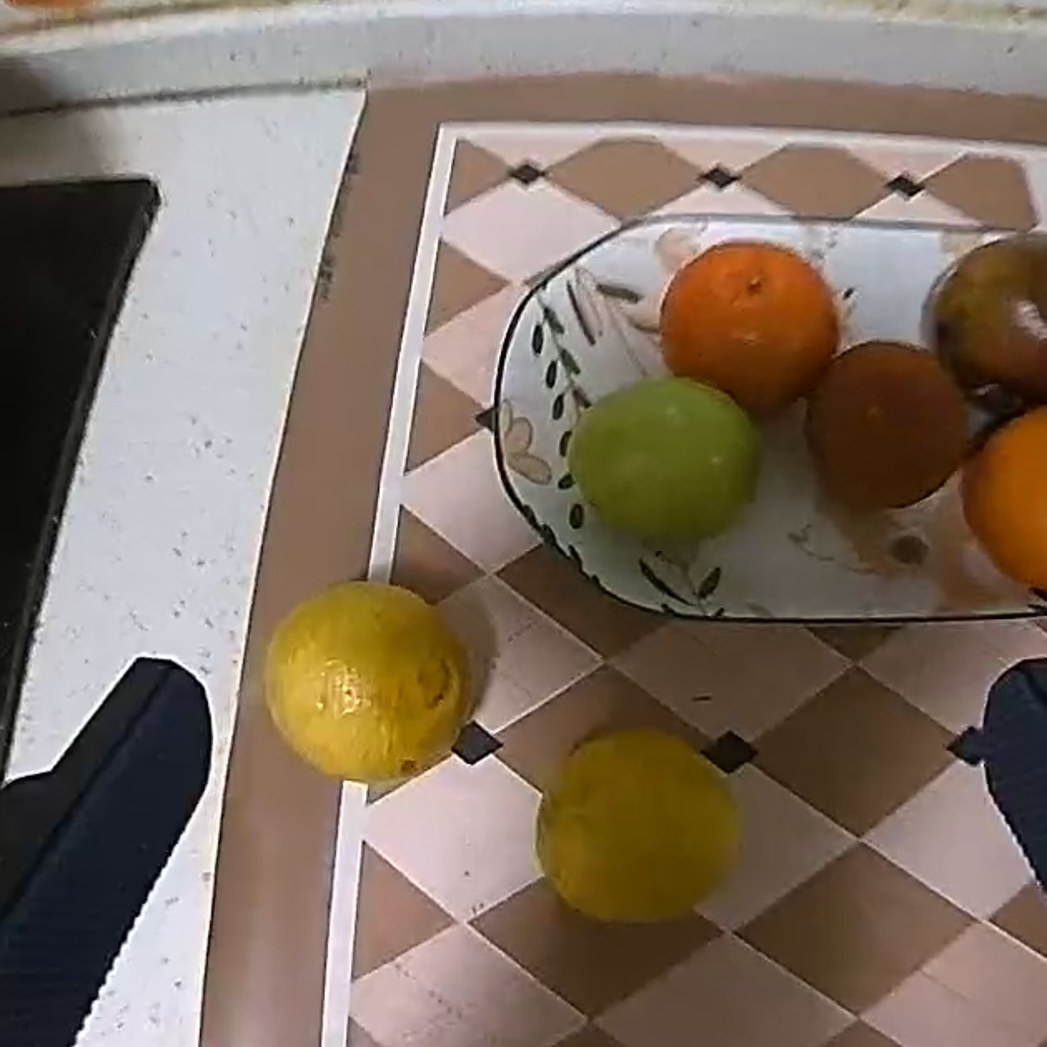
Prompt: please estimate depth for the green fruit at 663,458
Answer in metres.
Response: 0.309 m

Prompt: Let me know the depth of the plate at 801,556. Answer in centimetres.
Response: 33.9 cm

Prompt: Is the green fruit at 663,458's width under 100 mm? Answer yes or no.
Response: Yes

